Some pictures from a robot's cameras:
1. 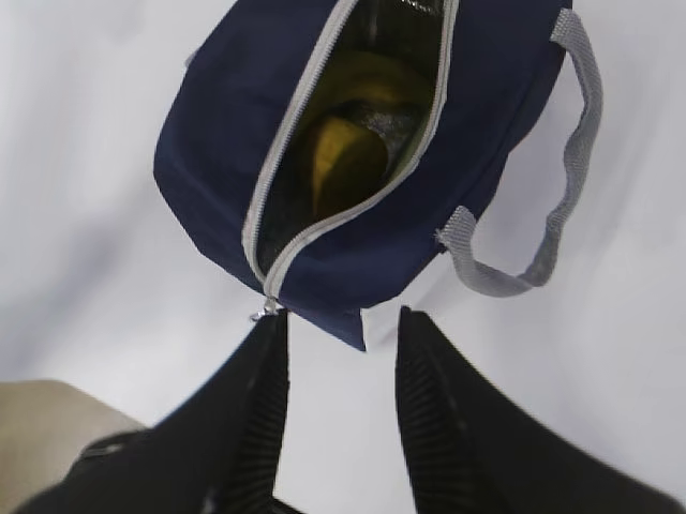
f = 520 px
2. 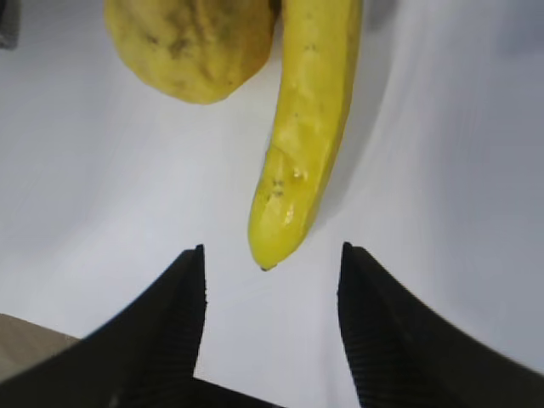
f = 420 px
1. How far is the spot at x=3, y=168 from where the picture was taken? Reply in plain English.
The spot at x=3, y=168 sits 10.7 inches from the camera.
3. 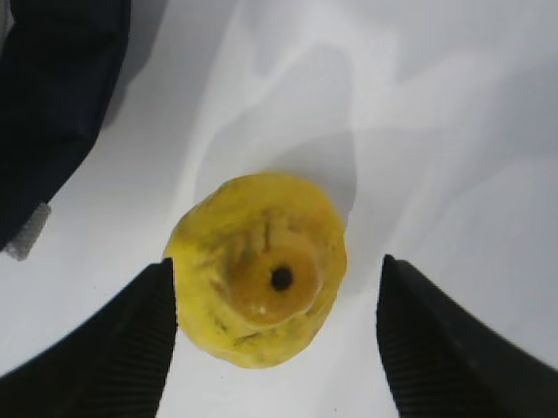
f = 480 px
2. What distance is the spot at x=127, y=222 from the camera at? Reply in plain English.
In camera coordinates, the spot at x=127, y=222 has a depth of 8.9 inches.
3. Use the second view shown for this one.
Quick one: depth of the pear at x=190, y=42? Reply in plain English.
In camera coordinates, the pear at x=190, y=42 has a depth of 6.1 inches.
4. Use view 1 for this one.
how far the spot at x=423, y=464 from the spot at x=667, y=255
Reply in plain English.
The Euclidean distance from the spot at x=423, y=464 to the spot at x=667, y=255 measures 16.7 inches.
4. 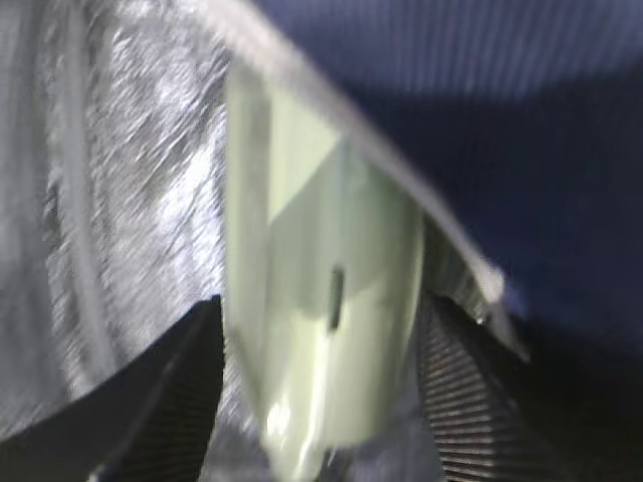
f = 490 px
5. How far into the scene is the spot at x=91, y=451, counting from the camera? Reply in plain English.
The spot at x=91, y=451 is at a depth of 2.4 inches.
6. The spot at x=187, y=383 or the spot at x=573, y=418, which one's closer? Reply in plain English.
Between the spot at x=573, y=418 and the spot at x=187, y=383, the one that comes first in depth is the spot at x=573, y=418.
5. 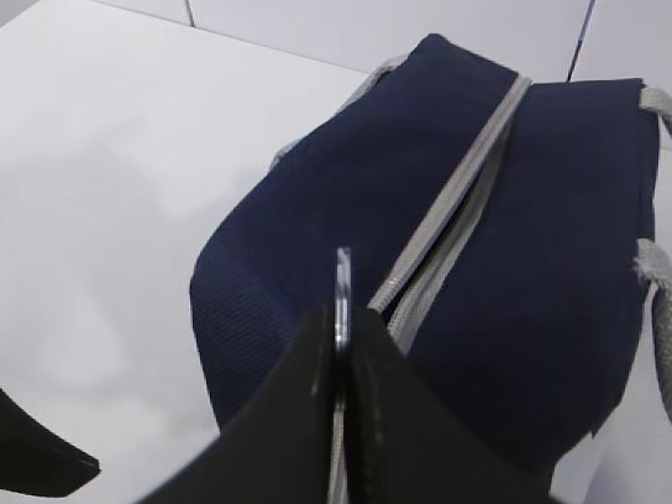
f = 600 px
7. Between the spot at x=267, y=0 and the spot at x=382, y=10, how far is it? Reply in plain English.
The Euclidean distance from the spot at x=382, y=10 to the spot at x=267, y=0 measures 4.8 inches.
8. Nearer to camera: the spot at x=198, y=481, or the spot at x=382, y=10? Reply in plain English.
Comparing the spot at x=198, y=481 and the spot at x=382, y=10, the smaller distance from the camera belongs to the spot at x=198, y=481.
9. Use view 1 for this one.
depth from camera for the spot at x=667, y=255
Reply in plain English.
The range from the camera to the spot at x=667, y=255 is 17.1 inches.
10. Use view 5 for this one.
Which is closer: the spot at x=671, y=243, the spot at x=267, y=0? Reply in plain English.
Out of the spot at x=671, y=243 and the spot at x=267, y=0, closest to the camera is the spot at x=671, y=243.
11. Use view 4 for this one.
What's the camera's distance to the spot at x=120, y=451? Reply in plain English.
The spot at x=120, y=451 lies at roughly 2.4 inches from the camera.
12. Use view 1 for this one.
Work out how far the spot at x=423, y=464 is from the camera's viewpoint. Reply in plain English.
The camera is separated from the spot at x=423, y=464 by 3.7 inches.
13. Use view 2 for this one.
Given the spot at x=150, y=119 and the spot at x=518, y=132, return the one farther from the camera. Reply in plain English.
Given the spot at x=150, y=119 and the spot at x=518, y=132, the farther one from the lens is the spot at x=150, y=119.
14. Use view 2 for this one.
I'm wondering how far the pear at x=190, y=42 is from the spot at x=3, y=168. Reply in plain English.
The distance separating the spot at x=3, y=168 and the pear at x=190, y=42 is roughly 7.4 inches.
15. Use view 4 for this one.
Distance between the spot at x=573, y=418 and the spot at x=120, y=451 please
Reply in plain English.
The direct distance between the spot at x=573, y=418 and the spot at x=120, y=451 works out to 2.4 inches.
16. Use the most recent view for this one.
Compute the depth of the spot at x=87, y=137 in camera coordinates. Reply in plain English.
The estimated depth of the spot at x=87, y=137 from the camera is 22.2 inches.
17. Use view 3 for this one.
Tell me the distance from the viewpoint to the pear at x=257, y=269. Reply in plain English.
Measured from the camera, the pear at x=257, y=269 is 5.7 inches away.
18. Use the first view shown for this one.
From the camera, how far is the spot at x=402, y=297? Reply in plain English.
Relative to the camera, the spot at x=402, y=297 sits at a depth of 17.0 inches.
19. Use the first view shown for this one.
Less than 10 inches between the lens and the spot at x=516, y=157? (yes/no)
no
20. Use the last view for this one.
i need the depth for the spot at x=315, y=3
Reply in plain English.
The photo places the spot at x=315, y=3 at a depth of 21.4 inches.
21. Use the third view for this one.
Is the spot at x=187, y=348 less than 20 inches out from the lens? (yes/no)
yes
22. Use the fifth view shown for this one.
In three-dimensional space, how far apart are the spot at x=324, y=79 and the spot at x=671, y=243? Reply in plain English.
The spot at x=671, y=243 lies at a distance from the spot at x=324, y=79 of about 13.4 inches.
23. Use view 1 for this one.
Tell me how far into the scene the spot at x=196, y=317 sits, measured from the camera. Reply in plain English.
Seen from the camera, the spot at x=196, y=317 lies at a depth of 16.9 inches.
